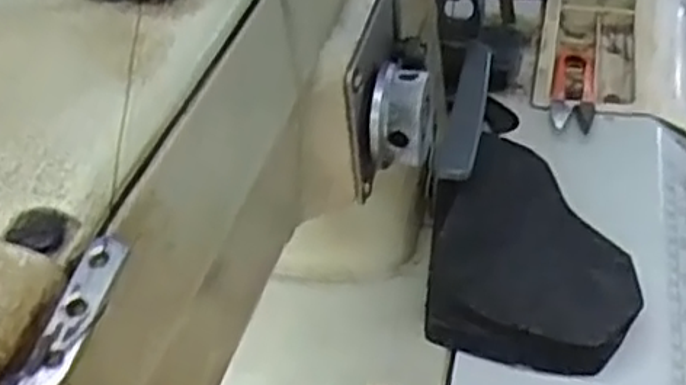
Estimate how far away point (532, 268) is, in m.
0.420
